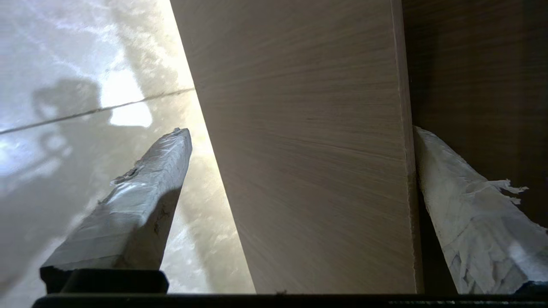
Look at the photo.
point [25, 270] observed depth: 40.6 cm.
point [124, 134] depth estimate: 42.9 cm.
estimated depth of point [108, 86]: 40.9 cm.
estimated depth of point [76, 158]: 40.4 cm.
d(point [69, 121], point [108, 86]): 7.2 cm.
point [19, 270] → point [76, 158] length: 18.2 cm.
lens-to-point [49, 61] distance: 36.9 cm.
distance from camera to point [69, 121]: 39.2 cm.
